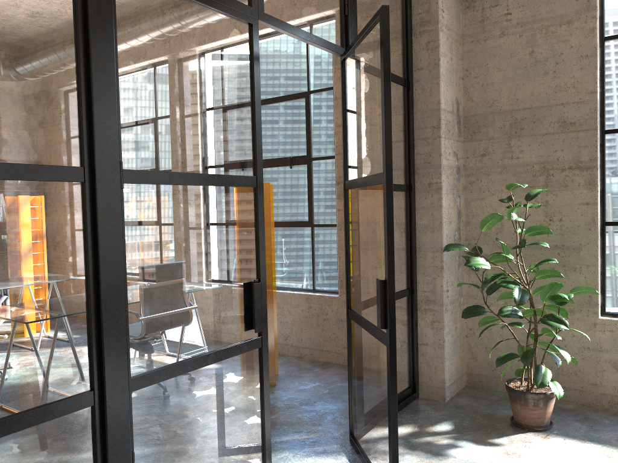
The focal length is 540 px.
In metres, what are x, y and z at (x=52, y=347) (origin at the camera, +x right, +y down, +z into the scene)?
(-0.82, 0.37, 1.70)

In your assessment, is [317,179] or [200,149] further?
[317,179]

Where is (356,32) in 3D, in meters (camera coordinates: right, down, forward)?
(0.28, -1.20, 3.21)

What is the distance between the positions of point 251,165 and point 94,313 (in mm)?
1004

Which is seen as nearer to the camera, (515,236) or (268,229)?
(515,236)

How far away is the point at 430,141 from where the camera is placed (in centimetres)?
383

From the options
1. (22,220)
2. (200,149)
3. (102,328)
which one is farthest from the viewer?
(200,149)

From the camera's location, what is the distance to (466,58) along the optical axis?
4.09 m

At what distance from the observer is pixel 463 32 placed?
161 inches

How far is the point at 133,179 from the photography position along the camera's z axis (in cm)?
194

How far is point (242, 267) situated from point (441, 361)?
80.8 inches

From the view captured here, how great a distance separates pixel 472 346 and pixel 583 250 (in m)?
1.09

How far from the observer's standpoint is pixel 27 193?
1.64 m

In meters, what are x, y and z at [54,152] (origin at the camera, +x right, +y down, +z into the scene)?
(-0.81, -0.25, 1.71)

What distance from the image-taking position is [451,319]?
394cm

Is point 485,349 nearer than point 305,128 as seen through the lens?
Yes

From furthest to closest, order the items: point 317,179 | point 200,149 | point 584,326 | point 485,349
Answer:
point 317,179, point 485,349, point 584,326, point 200,149

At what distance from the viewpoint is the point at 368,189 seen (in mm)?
2711

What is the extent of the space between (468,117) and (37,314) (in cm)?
339

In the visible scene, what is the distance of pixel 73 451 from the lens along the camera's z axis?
5.79ft

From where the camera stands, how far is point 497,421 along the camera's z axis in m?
3.49

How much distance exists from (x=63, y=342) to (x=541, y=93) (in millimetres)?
3467

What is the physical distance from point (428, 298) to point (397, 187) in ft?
2.79
